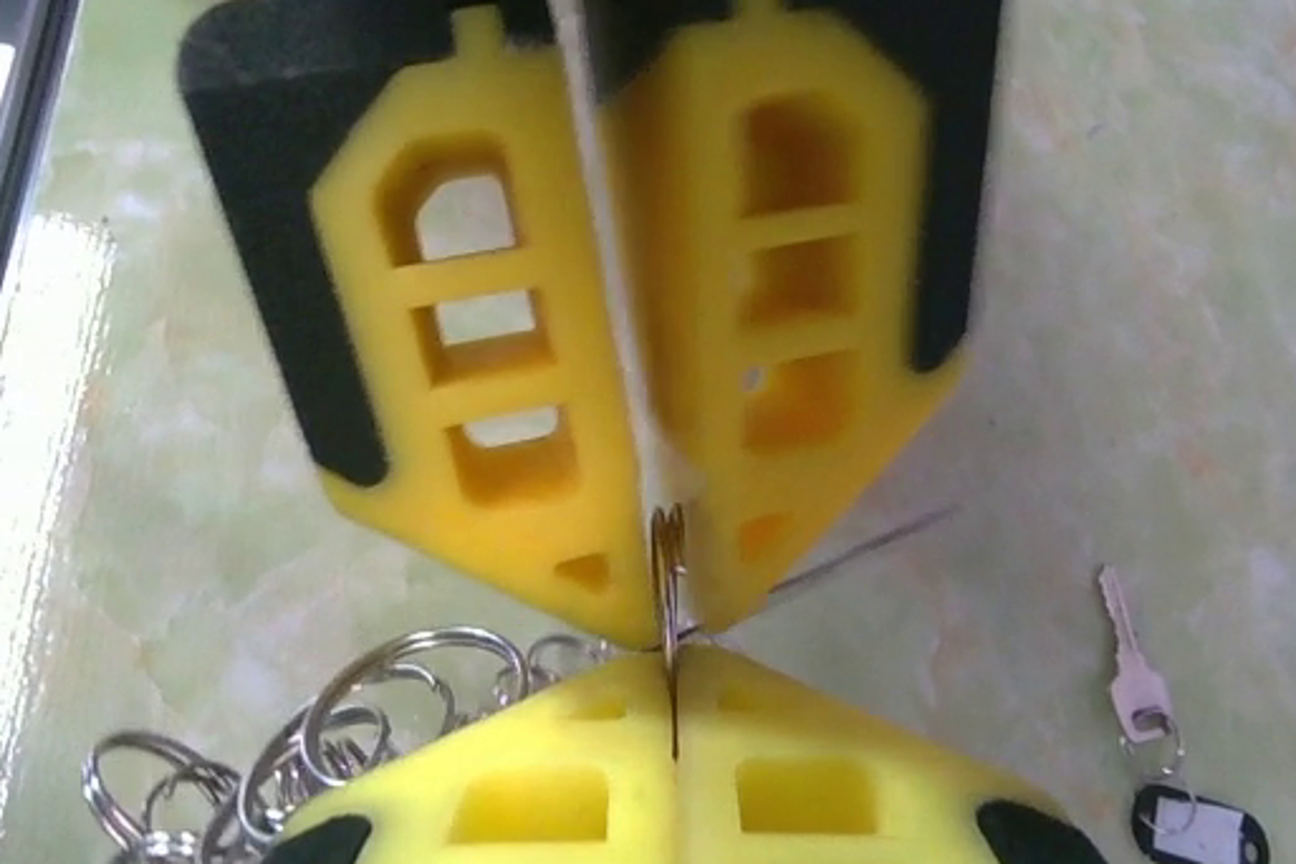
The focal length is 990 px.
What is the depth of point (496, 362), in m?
0.08
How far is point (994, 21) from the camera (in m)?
0.08
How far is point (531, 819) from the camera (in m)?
0.07
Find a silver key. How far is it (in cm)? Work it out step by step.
Location: (1138, 688)
Endpoints: (1103, 567), (1152, 739)
Size in the image = √((1152 - 1103)² + (739 - 567)²) = 179 px
Physical size ≈ 5.3 cm
Depth = focal length × physical size / size in the image = 990 × 5.3 / 179 = 29.3 cm
